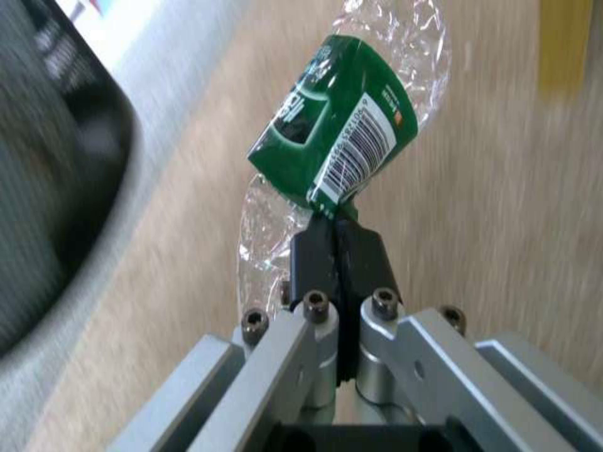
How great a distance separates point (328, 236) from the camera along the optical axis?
12.5cm

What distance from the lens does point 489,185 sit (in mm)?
219

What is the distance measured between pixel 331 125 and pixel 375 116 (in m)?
0.019

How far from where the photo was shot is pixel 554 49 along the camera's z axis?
0.207m

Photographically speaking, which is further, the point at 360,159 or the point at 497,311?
the point at 497,311

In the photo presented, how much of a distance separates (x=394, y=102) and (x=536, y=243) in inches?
5.39

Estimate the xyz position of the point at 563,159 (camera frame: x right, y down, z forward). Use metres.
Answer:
(0.171, -0.031, 0.199)

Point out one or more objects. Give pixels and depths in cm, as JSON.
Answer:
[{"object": "green label", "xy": [333, 147], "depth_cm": 13.0}]

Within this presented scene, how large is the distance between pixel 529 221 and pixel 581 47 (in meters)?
0.095

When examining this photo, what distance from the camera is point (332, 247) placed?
4.74 inches

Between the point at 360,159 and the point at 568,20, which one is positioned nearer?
the point at 360,159

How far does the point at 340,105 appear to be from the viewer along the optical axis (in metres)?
0.128

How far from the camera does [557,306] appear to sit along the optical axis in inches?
7.02

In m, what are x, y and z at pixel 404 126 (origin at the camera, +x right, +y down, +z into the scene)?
(0.045, -0.032, 0.136)

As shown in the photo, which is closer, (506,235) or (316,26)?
(506,235)

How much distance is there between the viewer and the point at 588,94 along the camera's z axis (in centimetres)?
20.4

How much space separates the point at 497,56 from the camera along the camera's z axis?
251mm

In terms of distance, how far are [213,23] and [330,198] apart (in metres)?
0.665
